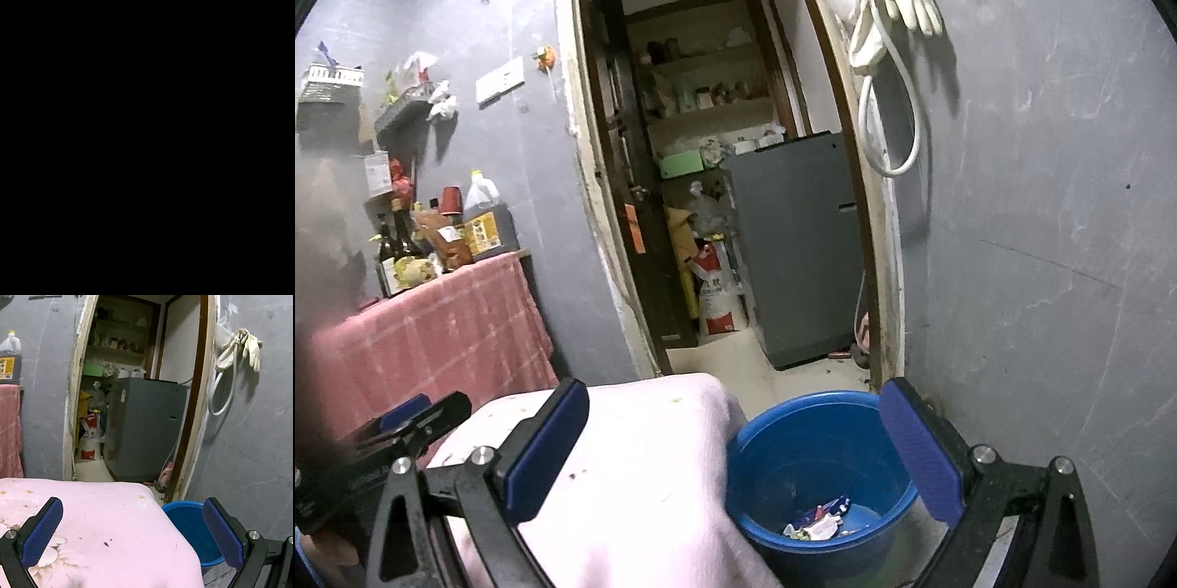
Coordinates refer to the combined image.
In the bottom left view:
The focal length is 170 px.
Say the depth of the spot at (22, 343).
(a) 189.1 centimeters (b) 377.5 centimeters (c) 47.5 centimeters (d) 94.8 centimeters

c

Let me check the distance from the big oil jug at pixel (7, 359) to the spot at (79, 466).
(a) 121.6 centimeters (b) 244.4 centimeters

a

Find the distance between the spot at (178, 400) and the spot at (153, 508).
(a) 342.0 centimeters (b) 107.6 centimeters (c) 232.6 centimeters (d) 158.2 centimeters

b

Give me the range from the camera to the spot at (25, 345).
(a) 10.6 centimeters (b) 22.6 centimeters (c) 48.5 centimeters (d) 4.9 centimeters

c

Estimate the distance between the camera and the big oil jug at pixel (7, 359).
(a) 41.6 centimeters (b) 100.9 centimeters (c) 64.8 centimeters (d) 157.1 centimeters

a

